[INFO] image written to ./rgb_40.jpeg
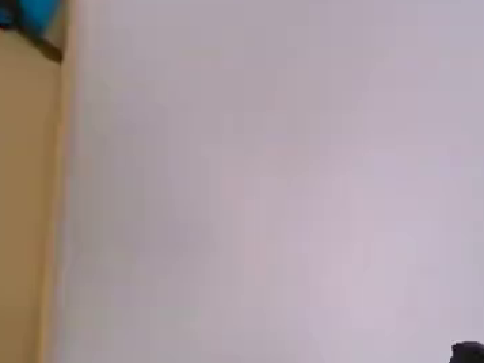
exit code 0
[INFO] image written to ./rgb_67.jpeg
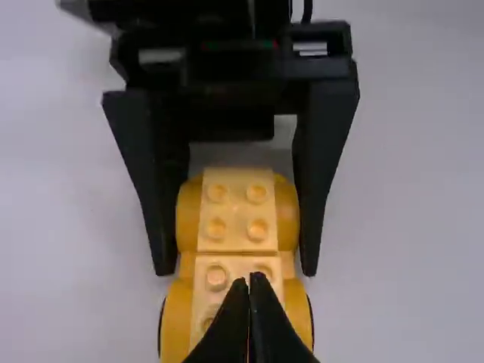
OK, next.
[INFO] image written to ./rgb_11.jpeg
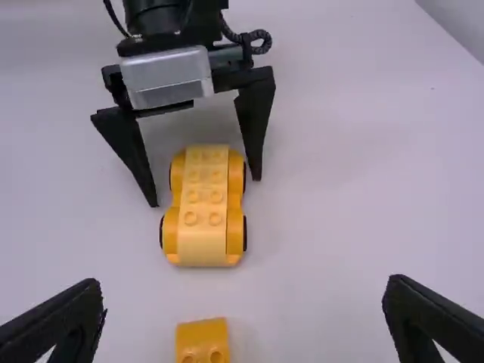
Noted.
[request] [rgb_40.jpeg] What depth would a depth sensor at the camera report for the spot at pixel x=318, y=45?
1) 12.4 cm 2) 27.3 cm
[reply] 2
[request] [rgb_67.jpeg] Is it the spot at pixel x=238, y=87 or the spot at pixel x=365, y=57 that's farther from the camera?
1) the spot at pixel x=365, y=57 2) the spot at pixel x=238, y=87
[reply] 1
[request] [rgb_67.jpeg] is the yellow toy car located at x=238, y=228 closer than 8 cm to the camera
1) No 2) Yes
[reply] 1
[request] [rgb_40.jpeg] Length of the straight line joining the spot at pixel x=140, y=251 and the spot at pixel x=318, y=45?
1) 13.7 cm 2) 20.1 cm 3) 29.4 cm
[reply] 1
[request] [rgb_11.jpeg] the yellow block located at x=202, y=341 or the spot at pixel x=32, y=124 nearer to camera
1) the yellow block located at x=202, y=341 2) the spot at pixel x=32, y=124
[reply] 1
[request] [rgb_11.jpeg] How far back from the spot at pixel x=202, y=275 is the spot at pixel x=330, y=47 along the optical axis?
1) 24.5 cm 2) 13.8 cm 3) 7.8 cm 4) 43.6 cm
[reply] 2
